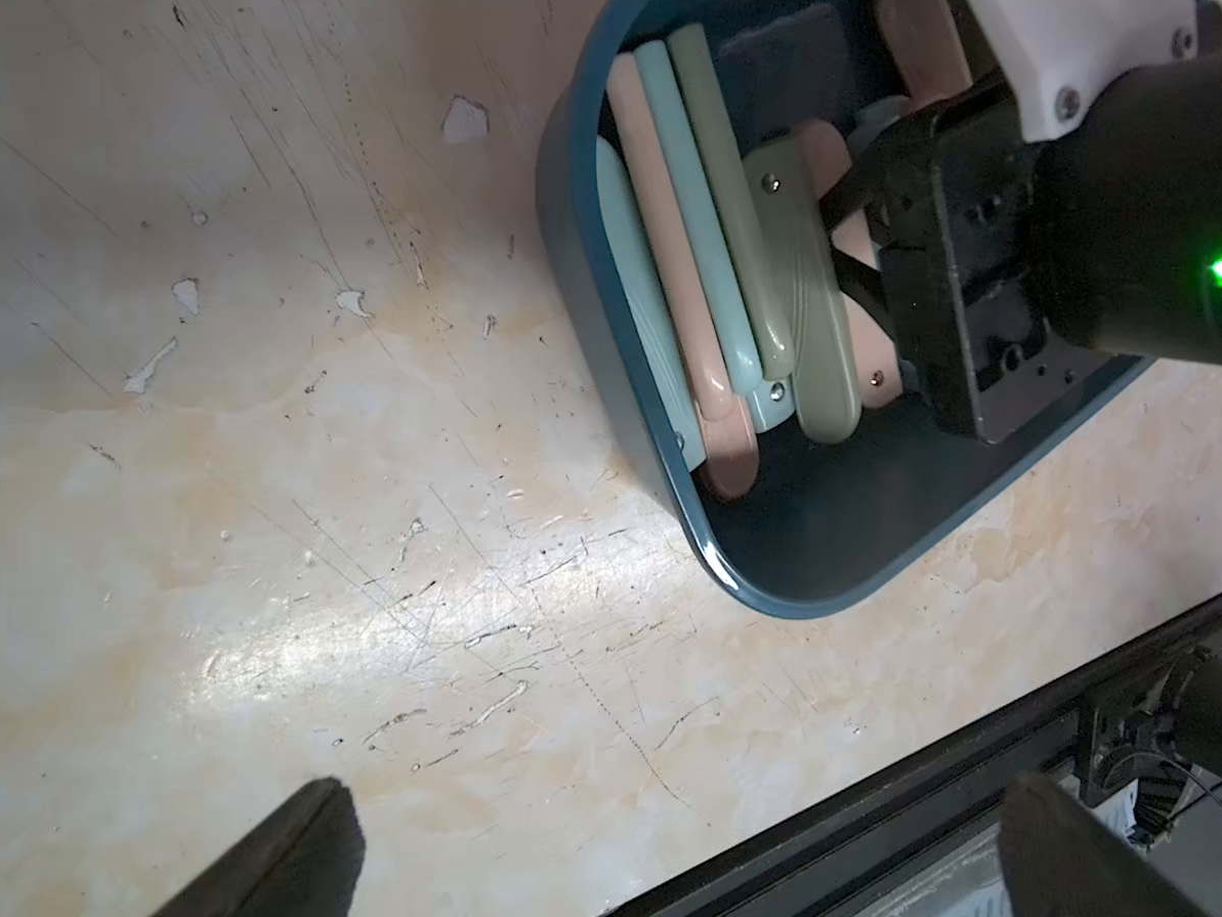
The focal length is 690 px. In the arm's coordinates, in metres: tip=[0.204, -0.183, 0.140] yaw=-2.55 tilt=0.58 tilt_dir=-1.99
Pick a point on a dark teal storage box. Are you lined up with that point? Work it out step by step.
Dark teal storage box: pixel (878, 472)
Where the gripper would land: (458, 554)
Offset right in the image ≈ 0.134 m
Offset up in the image ≈ 0.015 m
Image right, in the arm's axes = (cos(yaw), sin(yaw)) = (cos(-2.55), sin(-2.55)) = (-0.830, -0.558)
Image up, in the arm's axes = (-sin(yaw), cos(yaw)) = (0.558, -0.830)
Move = offset right * image right + offset up * image up = 0.134 * (-0.830, -0.558) + 0.015 * (0.558, -0.830) = (-0.103, -0.087) m
New position = tip + move = (0.204, -0.183) + (-0.103, -0.087) = (0.101, -0.270) m
Length of the move = sqrt((-0.103)^2 + (-0.087)^2) = 0.135 m
Lined up (within 0.02 m)? 0.135 >= 0.02, so no
